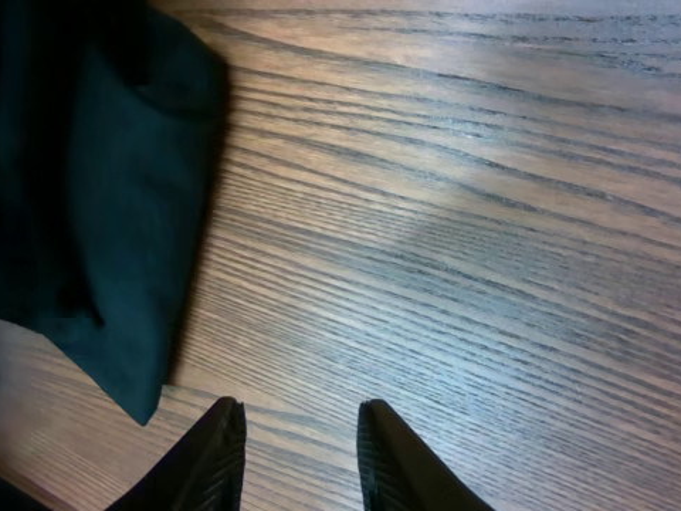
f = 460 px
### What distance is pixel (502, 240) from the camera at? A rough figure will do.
Roughly 0.16 meters.

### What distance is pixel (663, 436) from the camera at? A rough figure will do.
Roughly 0.16 meters.

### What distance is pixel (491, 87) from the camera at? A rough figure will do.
Roughly 0.14 meters.

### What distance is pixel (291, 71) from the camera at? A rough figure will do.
Roughly 0.16 meters.

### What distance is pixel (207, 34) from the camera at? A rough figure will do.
Roughly 0.17 meters.

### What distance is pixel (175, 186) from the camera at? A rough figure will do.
Roughly 0.18 meters.

